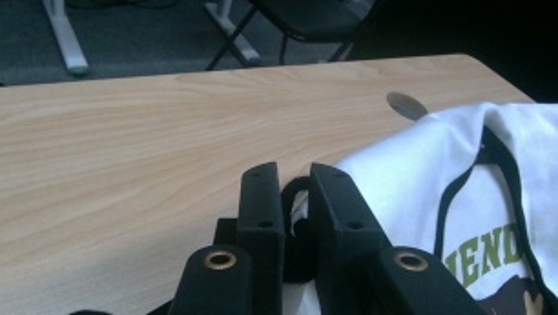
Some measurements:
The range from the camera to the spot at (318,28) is 1223 millimeters.
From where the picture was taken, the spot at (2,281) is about 178 millimeters away.
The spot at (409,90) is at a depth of 463 millimeters.
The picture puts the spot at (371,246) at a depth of 78 millimeters.
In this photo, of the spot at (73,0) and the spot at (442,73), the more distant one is the spot at (73,0).
